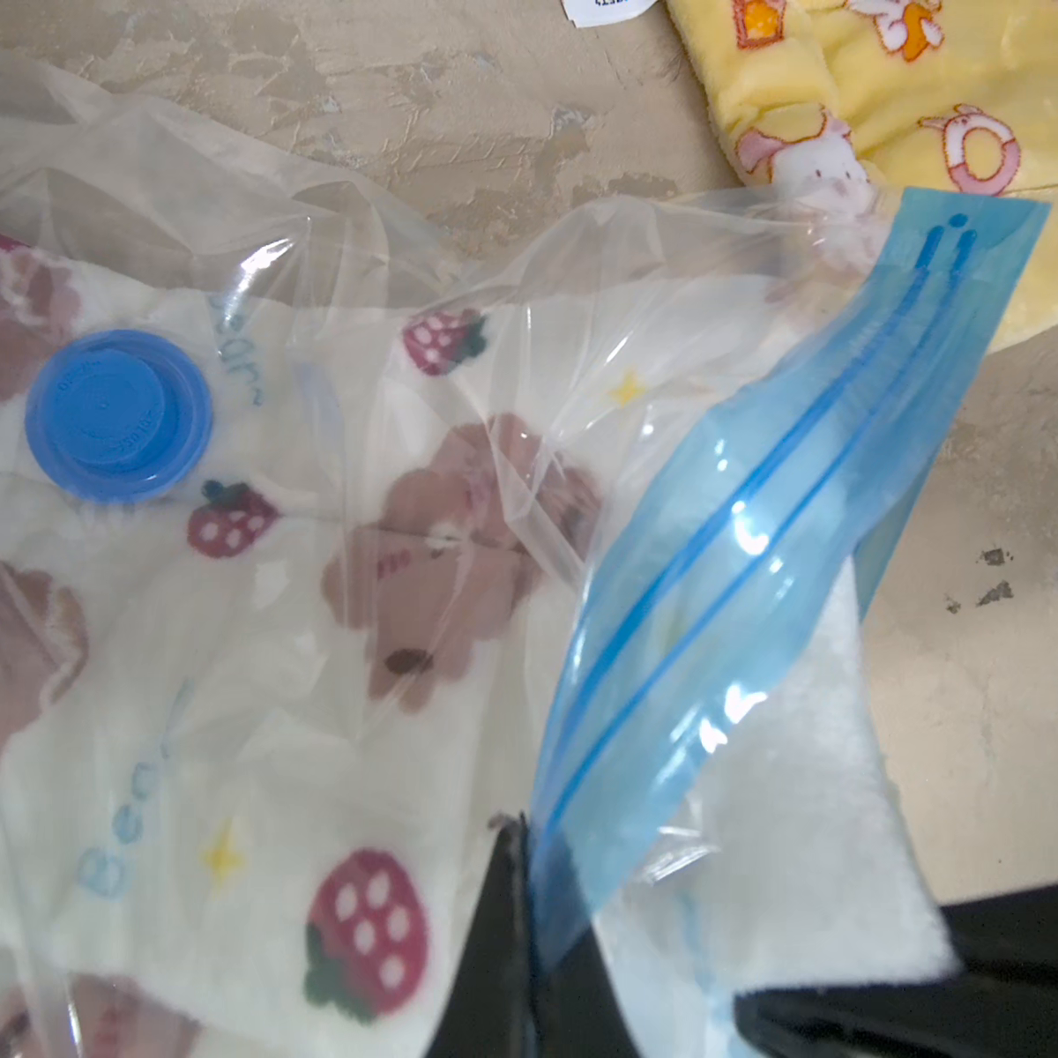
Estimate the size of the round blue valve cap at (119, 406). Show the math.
Actual span: about 5.9 cm
Opposite edges: (119, 330), (119, 502)
Span in the image = 502 - 330 = 172 px
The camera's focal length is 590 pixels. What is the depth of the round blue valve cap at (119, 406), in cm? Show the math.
Distance from the camera = focal length * actual span / span in the image = 590 * 5.9 / 172 = 20.2 cm
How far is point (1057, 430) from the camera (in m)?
0.320
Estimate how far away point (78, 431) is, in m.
0.195
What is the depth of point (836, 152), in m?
0.270
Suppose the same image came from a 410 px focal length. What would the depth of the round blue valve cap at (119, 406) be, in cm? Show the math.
Distance from the camera = focal length * actual span / span in the image = 410 * 5.9 / 172 = 14.1 cm
